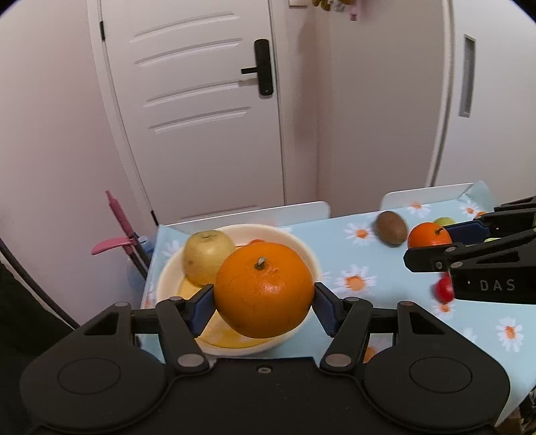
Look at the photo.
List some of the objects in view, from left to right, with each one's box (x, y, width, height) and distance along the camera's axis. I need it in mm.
1. pink handled tool: [91, 237, 56, 42], 490 mm
2. white door: [101, 0, 183, 224], 1126 mm
3. pink handled tool: [106, 190, 44, 78], 439 mm
4. round plate: [156, 224, 166, 133], 259 mm
5. green fruit: [182, 230, 54, 56], 290 mm
6. black door handle: [241, 39, 32, 57], 939 mm
7. brown kiwi: [374, 211, 34, 35], 352 mm
8. green fruit: [433, 217, 23, 10], 319 mm
9. red fruit: [433, 273, 22, 31], 260 mm

